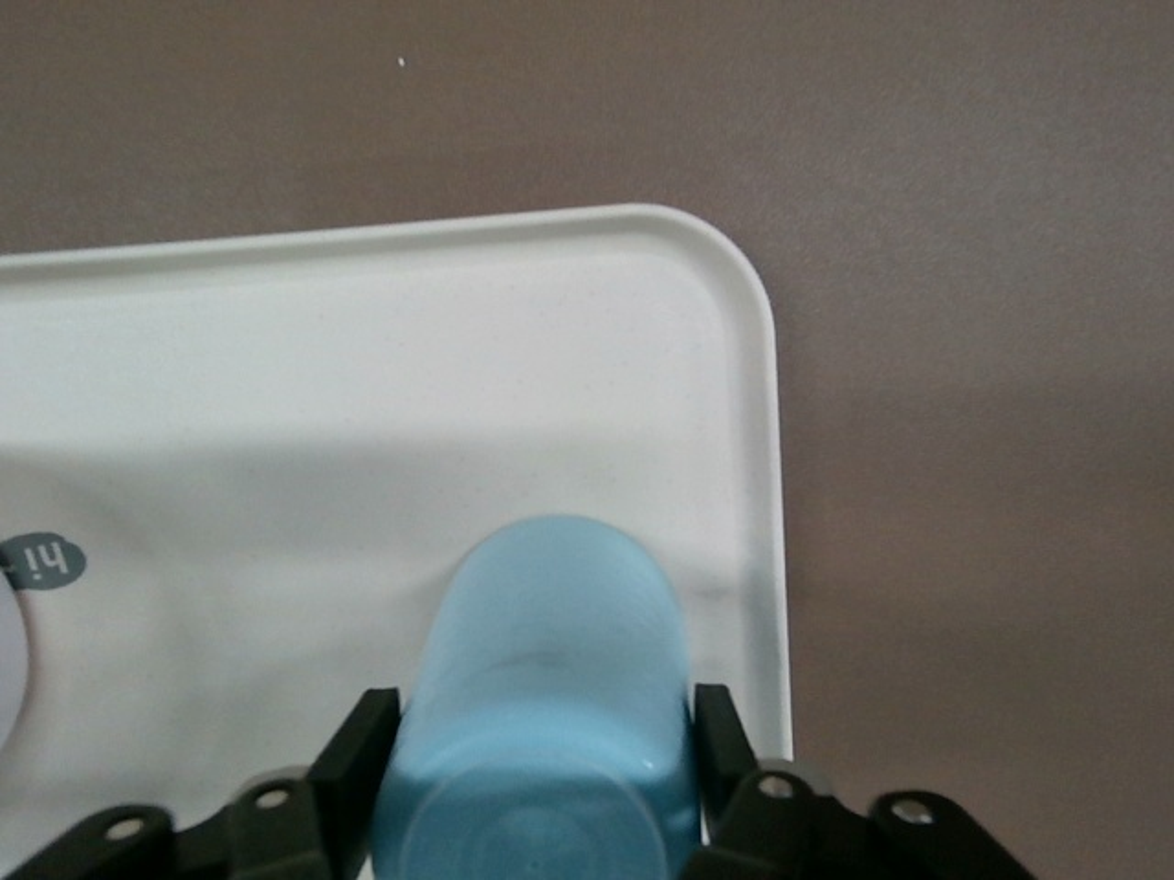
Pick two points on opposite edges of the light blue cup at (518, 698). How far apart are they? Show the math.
Real span ≈ 5.4 cm
Edge pixels: (411, 698), (686, 698)
Apparent span = 686 − 411 = 275 px
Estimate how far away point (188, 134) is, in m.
0.178
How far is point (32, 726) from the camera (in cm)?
19.4
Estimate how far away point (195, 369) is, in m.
0.184
